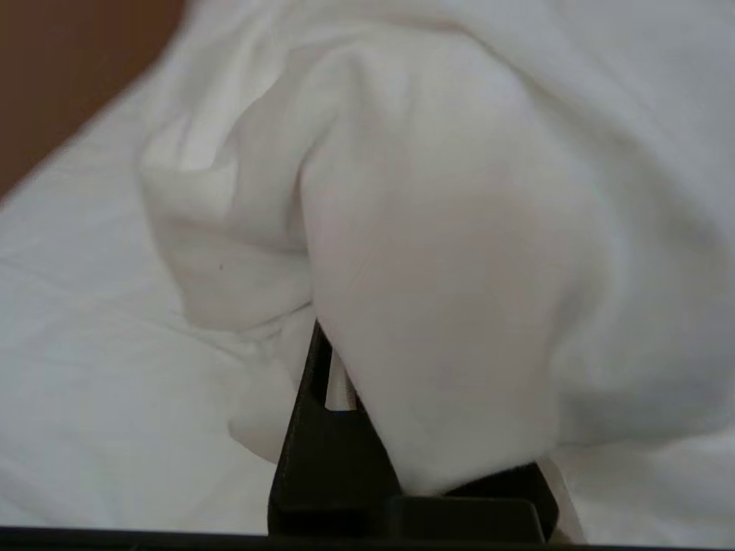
Tell me if the point at x=87, y=315 is nearer to the camera than 80 centimetres. yep
Tell me if the point at x=40, y=291 is nearer to the camera than 20 centimetres. nope
Tell me if the point at x=152, y=412 is nearer to the camera than 20 centimetres. nope
Tell me if the point at x=136, y=326 is nearer to the camera than 20 centimetres. nope
Tell me if the point at x=214, y=445 is nearer to the camera than 50 centimetres. yep
